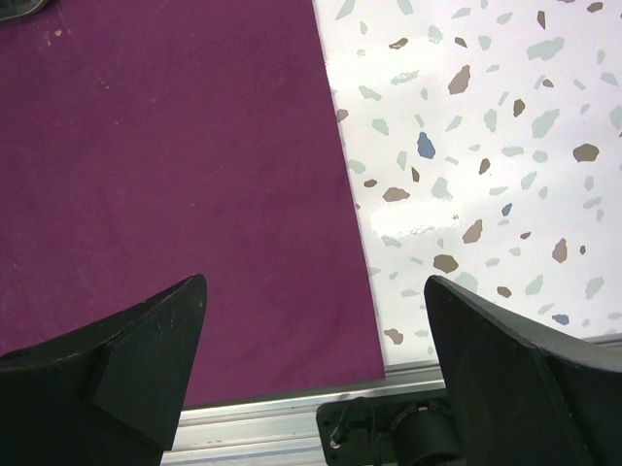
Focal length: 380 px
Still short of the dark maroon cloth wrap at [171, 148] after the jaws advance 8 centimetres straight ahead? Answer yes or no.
Yes.
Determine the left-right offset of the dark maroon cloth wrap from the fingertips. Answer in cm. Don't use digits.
Left: twelve centimetres.
